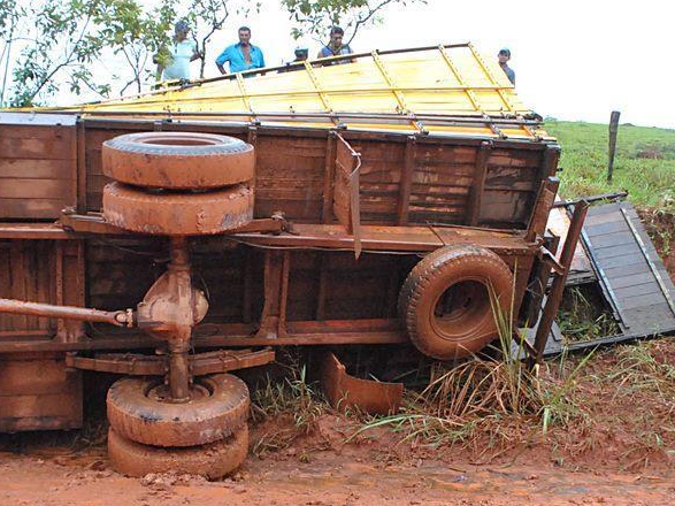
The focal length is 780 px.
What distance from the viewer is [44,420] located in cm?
524

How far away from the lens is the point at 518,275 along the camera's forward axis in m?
5.73

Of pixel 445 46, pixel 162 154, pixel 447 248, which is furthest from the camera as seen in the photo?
pixel 445 46

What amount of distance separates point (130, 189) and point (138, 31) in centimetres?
553

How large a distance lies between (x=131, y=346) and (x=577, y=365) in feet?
12.2

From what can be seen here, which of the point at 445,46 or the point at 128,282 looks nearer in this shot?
the point at 128,282

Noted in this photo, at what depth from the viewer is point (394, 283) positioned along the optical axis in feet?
18.8

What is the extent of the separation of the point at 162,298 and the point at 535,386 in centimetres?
280

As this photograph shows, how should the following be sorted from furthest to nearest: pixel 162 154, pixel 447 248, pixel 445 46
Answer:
1. pixel 445 46
2. pixel 447 248
3. pixel 162 154

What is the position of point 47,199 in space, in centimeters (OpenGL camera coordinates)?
(-183, 34, -496)

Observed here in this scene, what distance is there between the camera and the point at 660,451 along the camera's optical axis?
5.34 m

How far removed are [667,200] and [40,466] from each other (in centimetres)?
691

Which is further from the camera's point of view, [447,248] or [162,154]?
[447,248]

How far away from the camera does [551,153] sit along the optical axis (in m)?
5.67

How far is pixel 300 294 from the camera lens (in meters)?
5.61

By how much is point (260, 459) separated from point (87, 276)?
1.66 metres

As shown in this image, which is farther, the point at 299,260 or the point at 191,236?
the point at 299,260

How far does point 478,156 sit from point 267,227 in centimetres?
172

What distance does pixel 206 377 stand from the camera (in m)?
5.07

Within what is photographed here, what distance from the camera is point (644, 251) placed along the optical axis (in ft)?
25.5

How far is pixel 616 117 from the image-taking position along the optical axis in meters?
12.2

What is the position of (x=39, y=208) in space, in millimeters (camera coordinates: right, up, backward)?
(-1883, 279, -4963)

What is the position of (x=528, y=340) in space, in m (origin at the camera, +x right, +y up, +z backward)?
(1.54, -0.71, -6.30)
